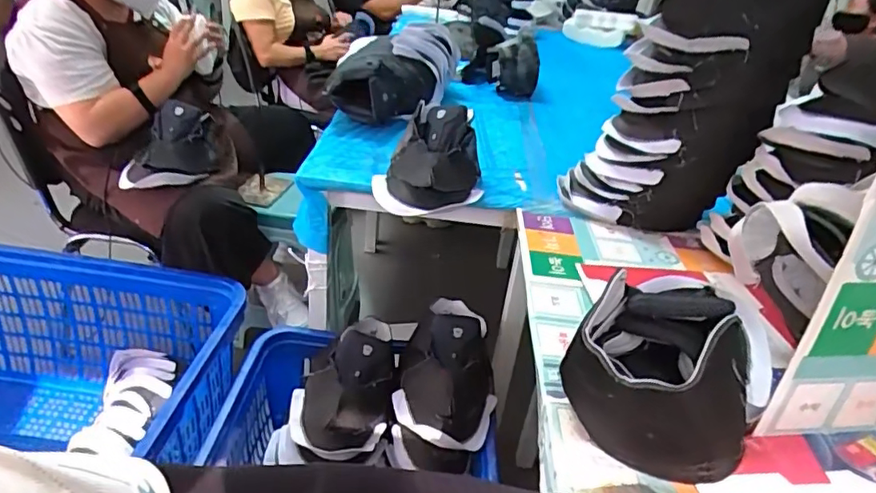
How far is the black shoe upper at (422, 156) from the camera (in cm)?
101.5
